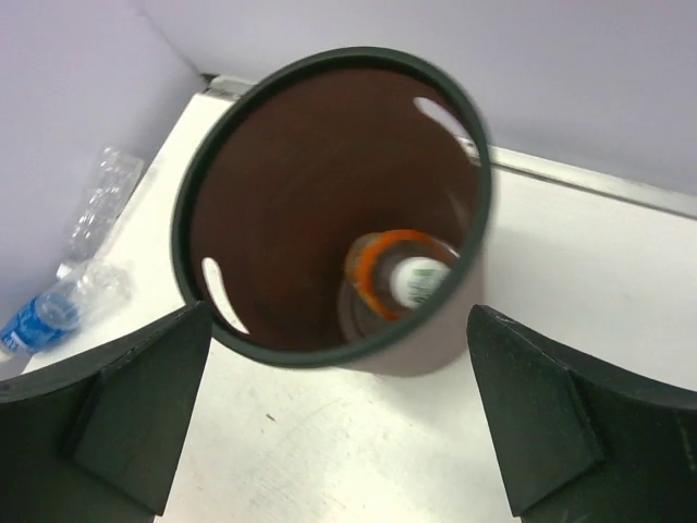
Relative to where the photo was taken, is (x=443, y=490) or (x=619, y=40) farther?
(x=443, y=490)

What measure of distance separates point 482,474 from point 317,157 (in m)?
0.31

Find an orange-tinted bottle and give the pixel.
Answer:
(394, 279)

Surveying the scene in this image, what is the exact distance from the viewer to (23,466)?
64mm

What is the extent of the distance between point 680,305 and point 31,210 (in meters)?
0.77

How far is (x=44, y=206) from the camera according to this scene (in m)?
0.60

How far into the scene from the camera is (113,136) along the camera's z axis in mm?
646

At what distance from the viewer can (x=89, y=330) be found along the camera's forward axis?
0.60 meters

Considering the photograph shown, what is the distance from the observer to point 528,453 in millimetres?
101

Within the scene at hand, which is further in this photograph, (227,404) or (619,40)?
(227,404)

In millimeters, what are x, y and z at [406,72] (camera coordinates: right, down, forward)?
(35, -109, 248)

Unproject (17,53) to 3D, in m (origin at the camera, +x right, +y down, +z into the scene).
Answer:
(-0.399, -0.251, 0.516)

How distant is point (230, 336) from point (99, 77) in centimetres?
55.8

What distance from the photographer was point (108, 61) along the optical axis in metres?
0.60

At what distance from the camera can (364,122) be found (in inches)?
11.99

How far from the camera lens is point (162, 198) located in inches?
25.10

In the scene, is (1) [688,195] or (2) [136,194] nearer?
(1) [688,195]

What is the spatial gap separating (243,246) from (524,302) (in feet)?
0.89
